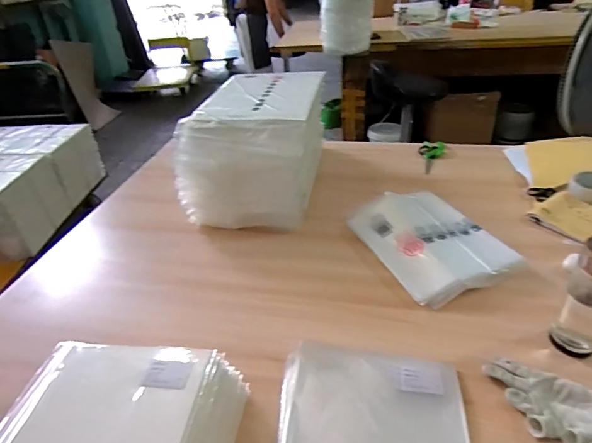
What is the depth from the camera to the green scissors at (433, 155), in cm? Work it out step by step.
Edges: (427, 141), (427, 174)
True size parallel to the image plane: about 9.5 cm
Apparent size = 174 - 141 = 33 px
Focal length: about 410 px
Depth = focal length * true size / apparent size = 410 * 9.5 / 33 = 118.0 cm
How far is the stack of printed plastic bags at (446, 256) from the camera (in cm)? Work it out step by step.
Edges: (389, 192), (475, 288)
True size parallel to the image plane: about 26.7 cm
Apparent size = sqrt((475 - 389)^2 + (288 - 192)^2) = 129 px
Depth = focal length * true size / apparent size = 410 * 26.7 / 129 = 84.9 cm
